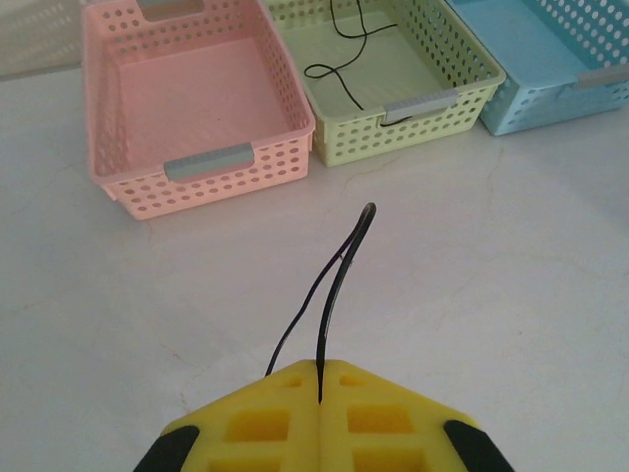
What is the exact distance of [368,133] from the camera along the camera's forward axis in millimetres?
414

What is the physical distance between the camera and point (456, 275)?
384 mm

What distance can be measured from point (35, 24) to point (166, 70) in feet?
0.586

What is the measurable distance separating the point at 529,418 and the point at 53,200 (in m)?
0.513

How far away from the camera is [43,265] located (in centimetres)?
39.0

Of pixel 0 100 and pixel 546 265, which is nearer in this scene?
pixel 546 265

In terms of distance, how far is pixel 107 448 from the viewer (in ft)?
1.016

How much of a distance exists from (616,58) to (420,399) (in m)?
0.613

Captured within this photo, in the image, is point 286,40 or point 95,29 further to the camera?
point 286,40

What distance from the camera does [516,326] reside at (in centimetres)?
35.7

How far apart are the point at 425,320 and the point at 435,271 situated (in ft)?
0.171

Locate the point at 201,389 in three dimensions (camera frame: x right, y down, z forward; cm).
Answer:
(-9.6, 13.0, 33.2)

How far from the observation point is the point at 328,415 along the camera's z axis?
0.219 ft

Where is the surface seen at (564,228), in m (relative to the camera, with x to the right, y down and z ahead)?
(0.263, -0.008, 0.410)

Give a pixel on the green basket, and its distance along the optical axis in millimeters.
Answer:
(420, 106), 390 millimeters

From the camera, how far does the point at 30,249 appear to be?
39.9cm

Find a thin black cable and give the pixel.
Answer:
(340, 281)

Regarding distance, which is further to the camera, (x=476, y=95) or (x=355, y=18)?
(x=355, y=18)

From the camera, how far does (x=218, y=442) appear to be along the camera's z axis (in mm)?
60
